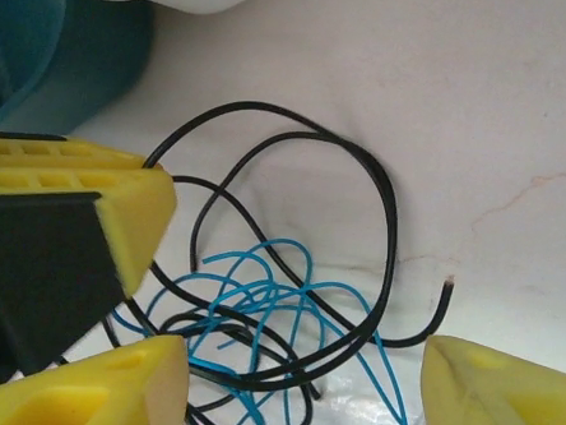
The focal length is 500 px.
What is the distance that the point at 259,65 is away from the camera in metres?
0.237

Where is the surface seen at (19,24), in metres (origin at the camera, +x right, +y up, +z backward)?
(-0.175, 0.125, -0.329)

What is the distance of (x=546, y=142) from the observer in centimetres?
17.6

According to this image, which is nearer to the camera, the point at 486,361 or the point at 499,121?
the point at 486,361

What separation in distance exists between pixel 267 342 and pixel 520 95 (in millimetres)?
155

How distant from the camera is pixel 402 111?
0.665 ft

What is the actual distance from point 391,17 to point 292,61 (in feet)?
0.162

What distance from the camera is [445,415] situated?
0.082 meters

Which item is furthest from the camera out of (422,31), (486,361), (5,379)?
(422,31)

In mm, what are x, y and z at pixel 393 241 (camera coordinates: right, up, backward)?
(45, -12, -204)

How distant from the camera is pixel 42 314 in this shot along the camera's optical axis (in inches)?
5.52

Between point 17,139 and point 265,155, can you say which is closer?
point 17,139

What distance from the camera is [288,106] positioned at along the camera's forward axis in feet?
0.755

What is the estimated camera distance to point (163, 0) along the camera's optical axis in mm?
207

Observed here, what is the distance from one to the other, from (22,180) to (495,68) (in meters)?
0.165

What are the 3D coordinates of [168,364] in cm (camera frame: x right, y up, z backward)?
(-1.9, -2.5, -8.5)

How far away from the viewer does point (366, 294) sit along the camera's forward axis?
216 mm

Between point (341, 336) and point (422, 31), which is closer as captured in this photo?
point (422, 31)

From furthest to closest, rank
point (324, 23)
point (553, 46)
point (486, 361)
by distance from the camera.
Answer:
point (324, 23)
point (553, 46)
point (486, 361)

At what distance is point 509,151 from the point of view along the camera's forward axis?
183mm

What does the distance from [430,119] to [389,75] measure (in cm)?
2.6

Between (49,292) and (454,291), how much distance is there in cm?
14.4

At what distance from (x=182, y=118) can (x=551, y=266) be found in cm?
18.6
